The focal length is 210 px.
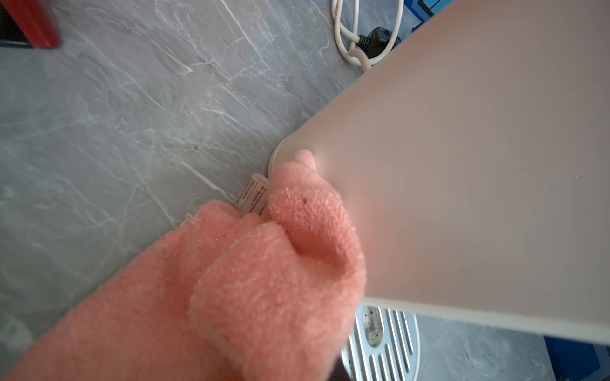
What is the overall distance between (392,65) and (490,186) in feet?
0.183

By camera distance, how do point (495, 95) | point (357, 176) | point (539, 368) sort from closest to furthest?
point (495, 95) → point (357, 176) → point (539, 368)

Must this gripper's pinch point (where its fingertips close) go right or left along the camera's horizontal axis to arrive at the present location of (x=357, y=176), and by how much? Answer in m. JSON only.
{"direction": "right", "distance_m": 0.027}

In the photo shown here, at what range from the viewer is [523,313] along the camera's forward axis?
0.057 m

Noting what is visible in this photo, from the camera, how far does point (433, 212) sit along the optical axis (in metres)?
0.070

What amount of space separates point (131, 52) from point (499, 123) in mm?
190

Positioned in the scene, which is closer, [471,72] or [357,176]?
[471,72]

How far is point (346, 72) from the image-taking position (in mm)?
264

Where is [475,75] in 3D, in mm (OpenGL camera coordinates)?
(55, 32, -66)

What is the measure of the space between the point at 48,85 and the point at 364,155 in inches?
6.40

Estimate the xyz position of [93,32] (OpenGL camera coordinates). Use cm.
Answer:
(-12.1, 8.6, -12.6)

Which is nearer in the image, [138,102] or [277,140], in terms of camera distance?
[138,102]

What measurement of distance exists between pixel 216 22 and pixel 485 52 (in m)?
0.190

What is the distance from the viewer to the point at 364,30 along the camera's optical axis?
32.2 centimetres

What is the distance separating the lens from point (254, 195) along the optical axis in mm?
153

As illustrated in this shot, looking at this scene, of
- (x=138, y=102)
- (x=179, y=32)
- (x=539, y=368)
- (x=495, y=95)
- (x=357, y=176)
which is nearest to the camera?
(x=495, y=95)

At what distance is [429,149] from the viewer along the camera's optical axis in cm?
7.3

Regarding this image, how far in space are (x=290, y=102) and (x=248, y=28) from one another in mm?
72

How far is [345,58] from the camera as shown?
26.8 cm

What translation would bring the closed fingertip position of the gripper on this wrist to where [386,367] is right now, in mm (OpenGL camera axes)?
(73, -88, -80)

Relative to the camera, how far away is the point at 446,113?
70 millimetres

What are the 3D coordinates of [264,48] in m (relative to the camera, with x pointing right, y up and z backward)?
(-0.031, 0.121, -0.199)

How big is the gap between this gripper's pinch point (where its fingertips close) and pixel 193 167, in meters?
0.102

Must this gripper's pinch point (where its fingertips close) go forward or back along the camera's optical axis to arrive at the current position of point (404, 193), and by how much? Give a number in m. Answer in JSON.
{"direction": "back", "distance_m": 0.017}

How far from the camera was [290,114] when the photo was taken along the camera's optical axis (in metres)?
0.197

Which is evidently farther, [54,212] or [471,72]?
[54,212]
